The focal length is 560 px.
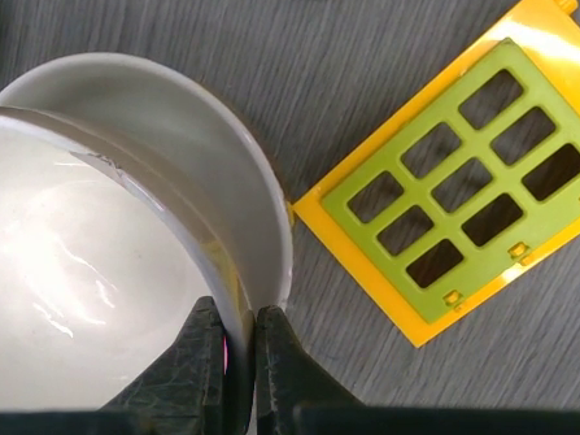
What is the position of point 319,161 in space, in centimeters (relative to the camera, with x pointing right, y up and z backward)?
(1.1, 2.1, -21.4)

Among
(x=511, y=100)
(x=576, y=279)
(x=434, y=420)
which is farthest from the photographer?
(x=576, y=279)

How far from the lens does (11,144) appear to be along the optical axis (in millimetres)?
142

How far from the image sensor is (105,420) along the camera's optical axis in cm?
3.3

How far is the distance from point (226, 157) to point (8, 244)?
71 millimetres

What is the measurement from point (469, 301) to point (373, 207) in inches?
1.68

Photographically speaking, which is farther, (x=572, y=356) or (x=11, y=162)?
(x=572, y=356)

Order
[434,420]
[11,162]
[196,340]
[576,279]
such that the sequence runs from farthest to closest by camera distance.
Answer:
[576,279]
[11,162]
[196,340]
[434,420]

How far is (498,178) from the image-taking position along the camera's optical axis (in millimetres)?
170

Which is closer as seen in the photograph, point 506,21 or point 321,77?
point 506,21

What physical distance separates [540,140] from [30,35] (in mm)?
195

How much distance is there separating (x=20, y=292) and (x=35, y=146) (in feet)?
0.164

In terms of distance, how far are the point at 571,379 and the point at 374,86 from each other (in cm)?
13.2

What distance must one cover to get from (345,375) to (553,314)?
0.082 m

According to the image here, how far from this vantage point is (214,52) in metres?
0.213

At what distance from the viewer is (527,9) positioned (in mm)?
162

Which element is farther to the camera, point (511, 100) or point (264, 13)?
point (264, 13)

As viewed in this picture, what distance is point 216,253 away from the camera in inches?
4.58

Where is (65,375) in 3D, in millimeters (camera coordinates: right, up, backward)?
(-70, -49, -168)

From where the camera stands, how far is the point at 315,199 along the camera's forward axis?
184mm

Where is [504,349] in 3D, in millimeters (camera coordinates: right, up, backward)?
(81, -51, -216)

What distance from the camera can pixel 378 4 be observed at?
19.9 cm

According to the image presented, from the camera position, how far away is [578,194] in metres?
0.167
